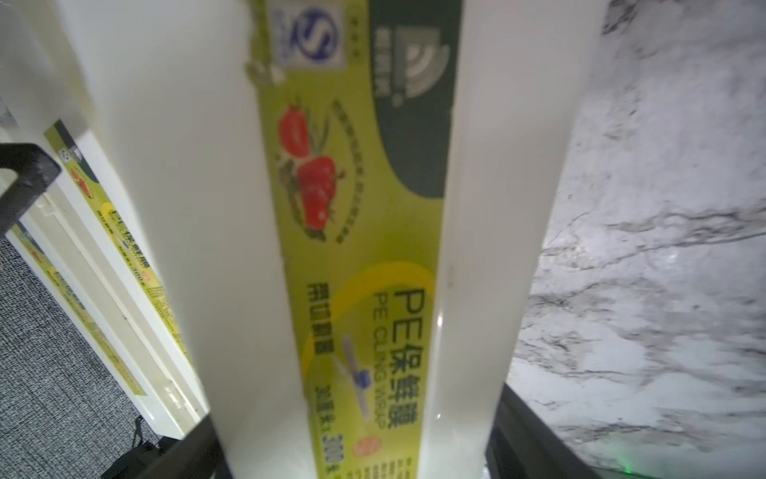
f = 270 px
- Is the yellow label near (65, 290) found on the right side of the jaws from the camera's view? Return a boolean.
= false
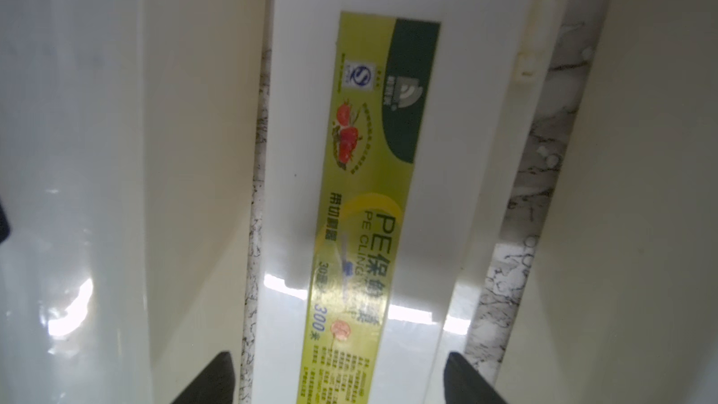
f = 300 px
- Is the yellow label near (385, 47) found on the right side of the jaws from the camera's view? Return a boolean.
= true
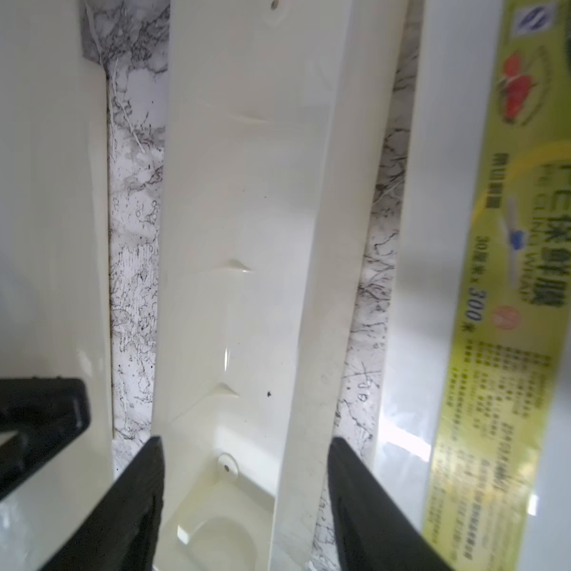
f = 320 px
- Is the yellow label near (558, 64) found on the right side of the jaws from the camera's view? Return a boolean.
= true
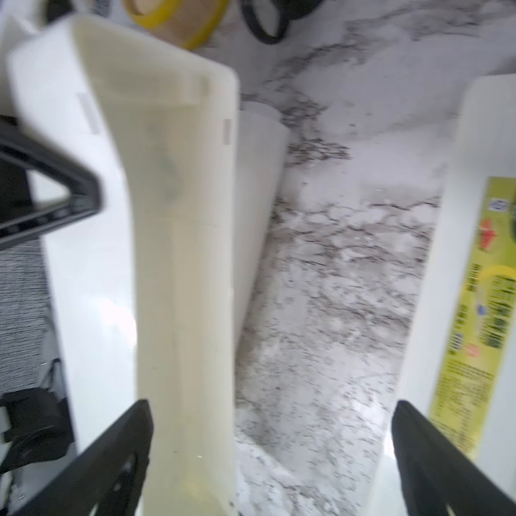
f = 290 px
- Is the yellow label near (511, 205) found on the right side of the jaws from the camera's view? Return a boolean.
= true
